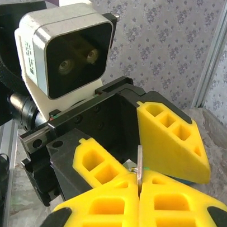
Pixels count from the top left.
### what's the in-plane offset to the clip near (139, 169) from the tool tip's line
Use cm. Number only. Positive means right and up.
(+0.0, +1.2)

